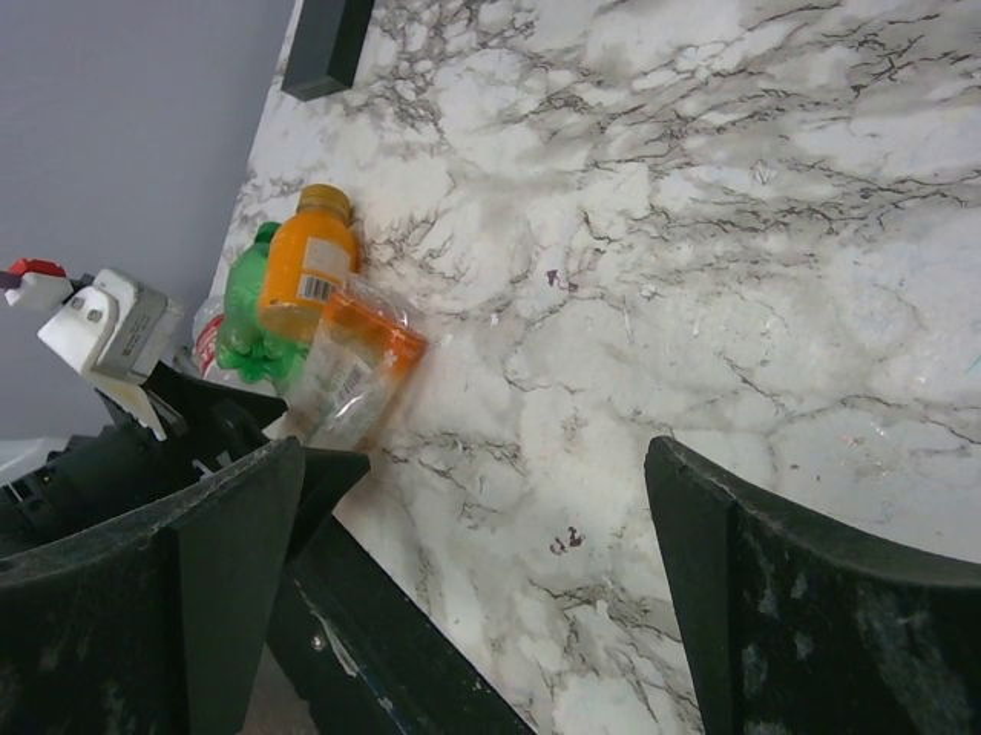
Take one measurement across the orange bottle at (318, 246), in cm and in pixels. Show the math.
Physical span ~ 12.4 cm
Endpoints: (268, 330), (348, 199)
Span in the image = sqrt((348 - 268)**2 + (330 - 199)**2) = 153 px
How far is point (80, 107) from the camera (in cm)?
61.0
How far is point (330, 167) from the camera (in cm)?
53.4
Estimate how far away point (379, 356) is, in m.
0.388
